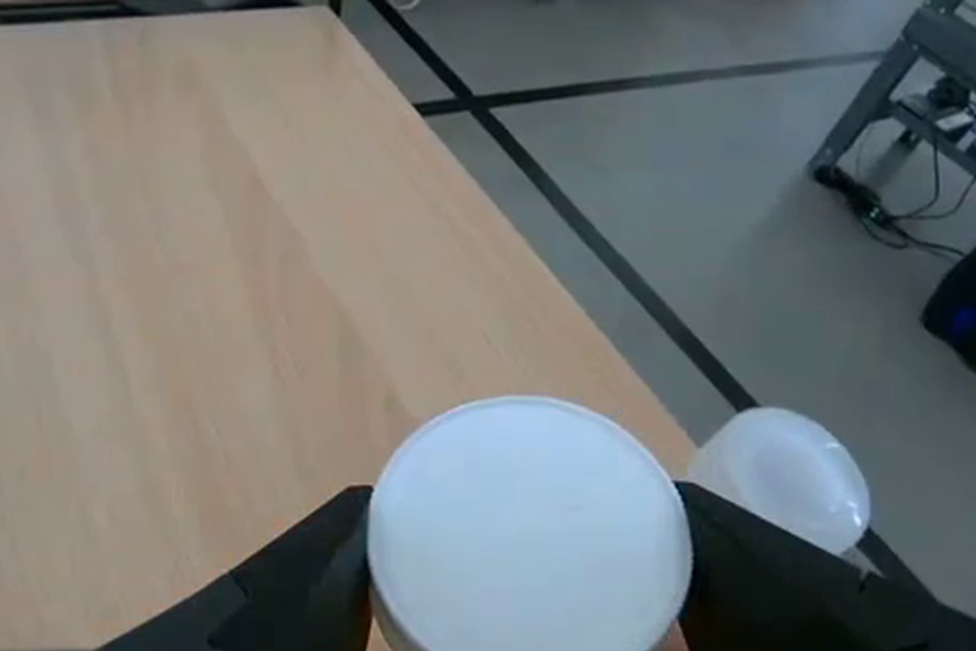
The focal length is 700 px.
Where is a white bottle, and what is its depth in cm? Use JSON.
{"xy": [781, 486], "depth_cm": 12.8}
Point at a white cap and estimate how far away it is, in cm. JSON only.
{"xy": [526, 548], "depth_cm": 9.2}
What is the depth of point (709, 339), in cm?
175.5
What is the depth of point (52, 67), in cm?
25.2
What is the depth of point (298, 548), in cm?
8.1
